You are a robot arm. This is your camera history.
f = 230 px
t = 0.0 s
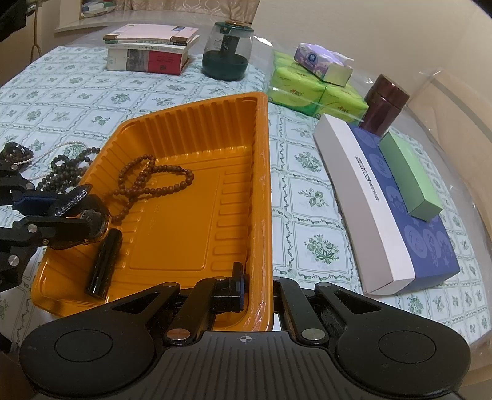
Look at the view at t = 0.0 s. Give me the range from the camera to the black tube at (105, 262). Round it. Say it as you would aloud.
Seven inches.
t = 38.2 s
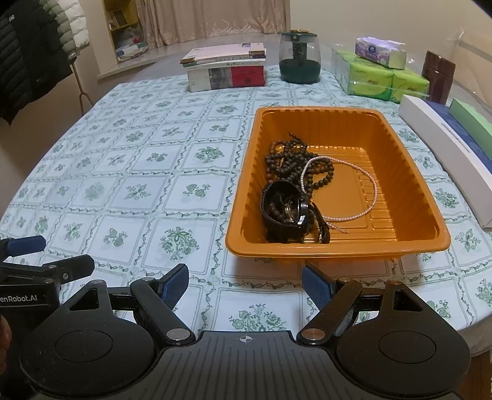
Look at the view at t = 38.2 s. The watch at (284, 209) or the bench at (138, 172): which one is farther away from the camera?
The bench.
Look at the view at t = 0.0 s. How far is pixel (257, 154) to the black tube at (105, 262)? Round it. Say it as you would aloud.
Seven inches.
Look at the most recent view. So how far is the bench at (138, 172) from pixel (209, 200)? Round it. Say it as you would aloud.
Six inches.
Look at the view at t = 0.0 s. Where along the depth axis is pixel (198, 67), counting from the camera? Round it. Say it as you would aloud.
Twenty-one inches.
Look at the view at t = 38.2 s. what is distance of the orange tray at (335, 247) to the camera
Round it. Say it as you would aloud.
Seven inches.
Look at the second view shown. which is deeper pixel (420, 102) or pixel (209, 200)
Pixel (420, 102).
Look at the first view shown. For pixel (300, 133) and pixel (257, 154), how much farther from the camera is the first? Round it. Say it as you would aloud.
Eleven inches.
